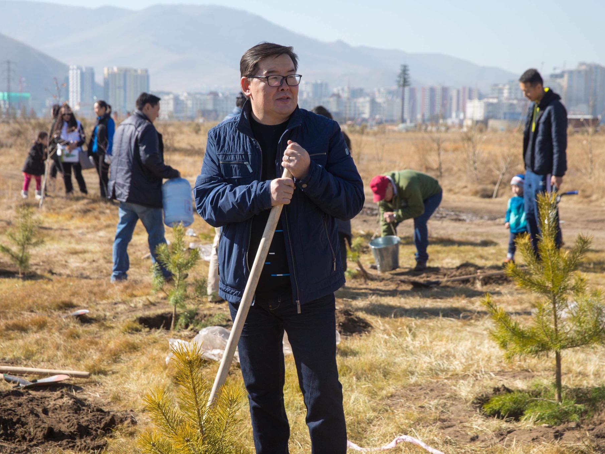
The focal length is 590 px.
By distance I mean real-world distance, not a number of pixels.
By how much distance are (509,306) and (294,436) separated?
3325 mm

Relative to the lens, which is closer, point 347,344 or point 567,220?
point 347,344

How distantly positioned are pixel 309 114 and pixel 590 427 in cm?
225

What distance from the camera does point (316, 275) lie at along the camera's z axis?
7.63ft

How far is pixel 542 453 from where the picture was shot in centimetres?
288

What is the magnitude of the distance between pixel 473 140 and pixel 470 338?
44.5 feet

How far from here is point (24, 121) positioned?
24221mm

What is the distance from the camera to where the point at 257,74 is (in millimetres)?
2319

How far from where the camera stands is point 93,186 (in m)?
15.4

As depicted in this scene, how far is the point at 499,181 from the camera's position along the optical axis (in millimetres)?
15274

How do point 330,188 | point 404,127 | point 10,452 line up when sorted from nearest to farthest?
point 330,188, point 10,452, point 404,127

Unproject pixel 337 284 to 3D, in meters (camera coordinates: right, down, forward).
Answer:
(0.15, 0.23, 2.43)

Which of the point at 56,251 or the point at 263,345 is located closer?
the point at 263,345

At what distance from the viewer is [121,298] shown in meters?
6.00

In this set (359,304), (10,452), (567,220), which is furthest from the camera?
(567,220)

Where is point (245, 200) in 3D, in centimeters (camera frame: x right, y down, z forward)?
(-22, -10, 224)

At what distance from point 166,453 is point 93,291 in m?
4.59

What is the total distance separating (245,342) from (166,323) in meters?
3.01

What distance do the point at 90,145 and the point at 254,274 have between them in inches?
419

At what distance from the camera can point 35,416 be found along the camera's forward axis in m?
3.30

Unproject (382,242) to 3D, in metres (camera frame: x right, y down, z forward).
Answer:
(0.99, 0.20, 7.34)

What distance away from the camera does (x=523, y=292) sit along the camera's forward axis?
6344mm

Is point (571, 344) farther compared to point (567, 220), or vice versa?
point (567, 220)
